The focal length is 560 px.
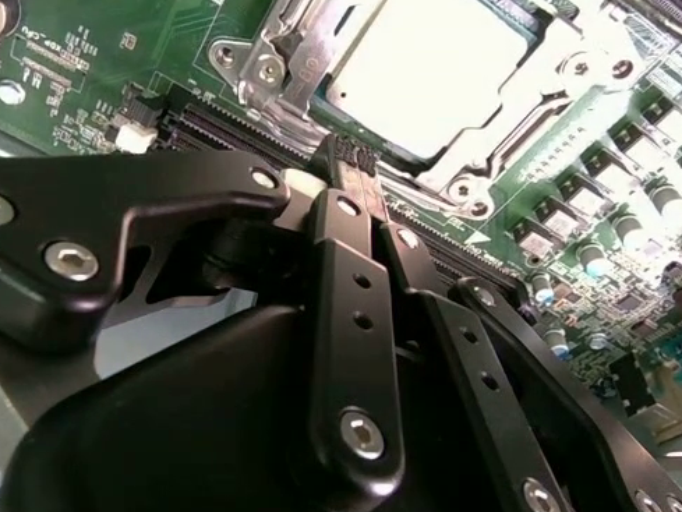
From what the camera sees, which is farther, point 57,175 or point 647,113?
point 647,113

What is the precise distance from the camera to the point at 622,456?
0.331ft

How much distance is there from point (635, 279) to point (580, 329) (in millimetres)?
30

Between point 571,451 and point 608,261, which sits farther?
point 608,261

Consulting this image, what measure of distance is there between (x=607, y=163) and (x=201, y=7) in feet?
0.416

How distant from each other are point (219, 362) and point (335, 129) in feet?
0.360

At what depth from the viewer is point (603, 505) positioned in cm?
9.3

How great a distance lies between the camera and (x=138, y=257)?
0.314 feet

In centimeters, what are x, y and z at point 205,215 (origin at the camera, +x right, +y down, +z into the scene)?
(-2.5, -0.7, 10.1)

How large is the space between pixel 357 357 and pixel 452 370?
0.021 metres

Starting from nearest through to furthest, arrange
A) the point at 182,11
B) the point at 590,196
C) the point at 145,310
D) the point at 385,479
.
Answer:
1. the point at 385,479
2. the point at 145,310
3. the point at 182,11
4. the point at 590,196

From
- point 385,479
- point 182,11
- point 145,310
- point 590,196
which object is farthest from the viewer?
point 590,196

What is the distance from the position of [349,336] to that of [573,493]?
2.06 inches

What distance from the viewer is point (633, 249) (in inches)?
7.48

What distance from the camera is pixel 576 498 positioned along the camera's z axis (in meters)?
0.098

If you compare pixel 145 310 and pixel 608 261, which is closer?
pixel 145 310

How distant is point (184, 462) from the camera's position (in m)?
0.061

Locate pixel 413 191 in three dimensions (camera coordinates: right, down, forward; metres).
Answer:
(0.023, -0.021, 0.182)

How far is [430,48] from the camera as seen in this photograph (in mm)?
149

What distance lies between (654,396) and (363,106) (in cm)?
16.1

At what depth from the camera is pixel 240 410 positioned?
2.80 inches

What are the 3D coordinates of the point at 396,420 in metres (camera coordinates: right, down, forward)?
(0.007, 0.022, 0.074)

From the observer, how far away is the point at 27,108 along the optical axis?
6.71 inches
